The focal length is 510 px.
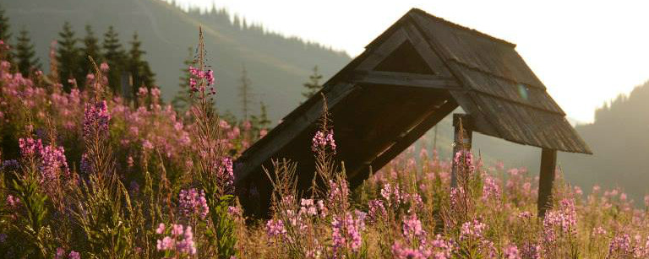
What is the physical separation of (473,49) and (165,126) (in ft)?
22.2

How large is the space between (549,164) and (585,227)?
126 inches

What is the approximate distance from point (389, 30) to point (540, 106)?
3250 millimetres

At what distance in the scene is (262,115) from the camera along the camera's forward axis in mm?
22399

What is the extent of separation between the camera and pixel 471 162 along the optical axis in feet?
13.1

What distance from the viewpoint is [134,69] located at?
123 feet

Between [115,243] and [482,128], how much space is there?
4624mm

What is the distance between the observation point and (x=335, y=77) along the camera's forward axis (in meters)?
7.43

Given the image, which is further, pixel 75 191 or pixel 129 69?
pixel 129 69

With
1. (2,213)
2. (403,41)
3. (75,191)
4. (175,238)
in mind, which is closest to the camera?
(175,238)

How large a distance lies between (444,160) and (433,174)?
3.59 metres

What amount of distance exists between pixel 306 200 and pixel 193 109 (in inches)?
43.1

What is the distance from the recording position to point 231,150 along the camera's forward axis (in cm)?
1232

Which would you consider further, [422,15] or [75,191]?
[422,15]

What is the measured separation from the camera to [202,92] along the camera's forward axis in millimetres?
3109

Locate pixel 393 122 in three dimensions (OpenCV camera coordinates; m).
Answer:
(1.27, -0.12, 9.21)

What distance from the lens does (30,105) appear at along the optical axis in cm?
1089

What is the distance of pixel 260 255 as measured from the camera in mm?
5566

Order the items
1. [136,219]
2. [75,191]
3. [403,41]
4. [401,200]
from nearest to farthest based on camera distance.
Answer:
[136,219]
[75,191]
[403,41]
[401,200]

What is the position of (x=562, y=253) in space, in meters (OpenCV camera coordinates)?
(1.51, 0.79, 3.12)

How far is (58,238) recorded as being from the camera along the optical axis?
380cm

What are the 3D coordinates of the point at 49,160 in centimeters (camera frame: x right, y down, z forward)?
(-225, 26, 430)

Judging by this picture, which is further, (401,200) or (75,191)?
(401,200)
